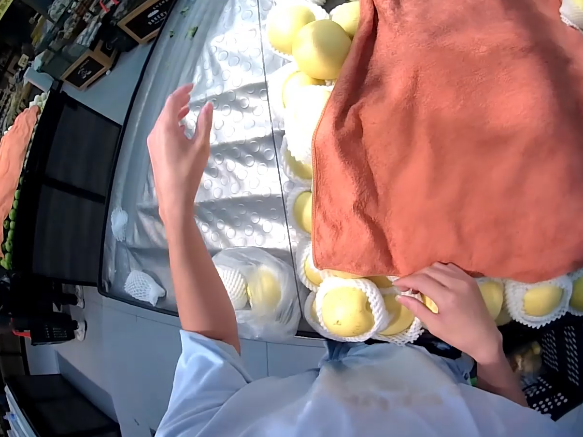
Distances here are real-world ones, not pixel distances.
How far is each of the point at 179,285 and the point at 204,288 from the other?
32 millimetres

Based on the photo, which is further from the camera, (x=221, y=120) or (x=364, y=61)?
(x=221, y=120)

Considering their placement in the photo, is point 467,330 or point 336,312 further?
point 336,312

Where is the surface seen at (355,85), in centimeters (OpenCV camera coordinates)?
(7.3, -15.8, 32.1)

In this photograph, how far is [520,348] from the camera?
3.024 feet

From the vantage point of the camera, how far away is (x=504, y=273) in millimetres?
309

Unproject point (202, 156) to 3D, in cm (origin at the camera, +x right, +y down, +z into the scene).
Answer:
(-9.8, -6.6, 31.1)

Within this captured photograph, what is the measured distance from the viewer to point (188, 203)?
305 millimetres

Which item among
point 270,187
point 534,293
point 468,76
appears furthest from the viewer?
point 270,187

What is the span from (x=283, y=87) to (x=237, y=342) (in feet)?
1.253

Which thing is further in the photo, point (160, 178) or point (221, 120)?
point (221, 120)

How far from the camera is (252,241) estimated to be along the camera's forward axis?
1.940ft

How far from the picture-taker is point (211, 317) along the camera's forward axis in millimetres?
358

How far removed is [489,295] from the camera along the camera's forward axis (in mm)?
316

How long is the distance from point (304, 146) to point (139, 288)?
628mm

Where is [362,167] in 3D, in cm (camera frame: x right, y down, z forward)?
(8.3, -6.0, 33.8)

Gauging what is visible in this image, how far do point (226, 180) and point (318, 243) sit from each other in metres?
0.287

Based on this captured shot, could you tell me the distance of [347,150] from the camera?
32.8 centimetres

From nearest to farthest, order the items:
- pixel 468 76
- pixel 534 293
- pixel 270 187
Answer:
pixel 468 76 < pixel 534 293 < pixel 270 187

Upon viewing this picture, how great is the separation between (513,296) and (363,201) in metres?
0.258

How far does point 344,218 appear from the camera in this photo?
14.39 inches

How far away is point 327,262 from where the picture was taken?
14.90 inches

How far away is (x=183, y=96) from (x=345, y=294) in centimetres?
32.8
